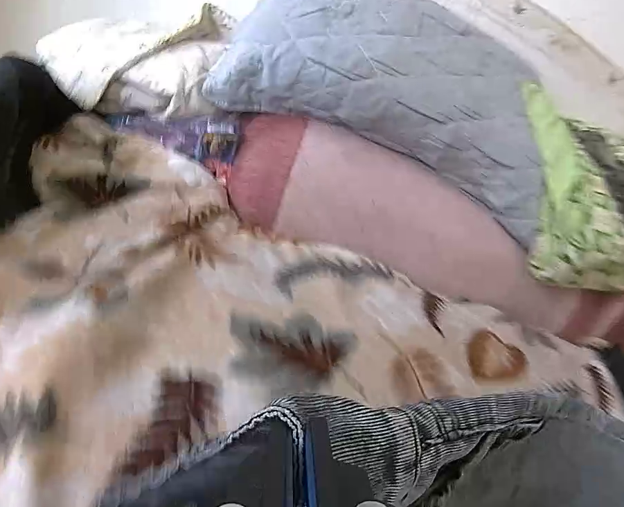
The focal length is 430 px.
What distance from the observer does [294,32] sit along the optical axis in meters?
0.567

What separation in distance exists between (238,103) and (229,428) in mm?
469

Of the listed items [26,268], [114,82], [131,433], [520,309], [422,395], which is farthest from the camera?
[520,309]

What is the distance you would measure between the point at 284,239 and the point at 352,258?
10.8 centimetres

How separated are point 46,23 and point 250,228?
0.728 meters

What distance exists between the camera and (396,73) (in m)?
0.592

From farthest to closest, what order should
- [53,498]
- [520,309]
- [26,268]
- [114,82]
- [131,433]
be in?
[520,309]
[114,82]
[26,268]
[131,433]
[53,498]

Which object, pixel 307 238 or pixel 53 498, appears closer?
pixel 53 498

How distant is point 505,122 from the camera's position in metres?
0.630

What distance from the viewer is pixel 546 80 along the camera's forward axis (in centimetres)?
77.7

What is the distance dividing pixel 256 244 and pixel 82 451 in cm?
38.2

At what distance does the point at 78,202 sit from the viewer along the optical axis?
19.07 inches

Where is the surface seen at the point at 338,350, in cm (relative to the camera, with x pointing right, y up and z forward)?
(3.0, -10.7, 46.1)

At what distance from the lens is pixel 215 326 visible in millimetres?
418

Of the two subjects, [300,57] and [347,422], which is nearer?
[347,422]

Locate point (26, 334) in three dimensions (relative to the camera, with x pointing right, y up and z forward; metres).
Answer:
(-0.234, -0.058, 0.288)

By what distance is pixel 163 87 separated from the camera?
1.858 feet

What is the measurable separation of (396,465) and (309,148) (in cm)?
56.3

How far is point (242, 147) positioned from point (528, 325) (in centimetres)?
60.9

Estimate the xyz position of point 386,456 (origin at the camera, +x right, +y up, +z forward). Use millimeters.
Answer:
(25, -65, 126)

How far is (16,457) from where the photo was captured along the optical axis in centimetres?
21.0

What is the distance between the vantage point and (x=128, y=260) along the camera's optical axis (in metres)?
0.422

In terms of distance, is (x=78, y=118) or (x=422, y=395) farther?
(x=78, y=118)
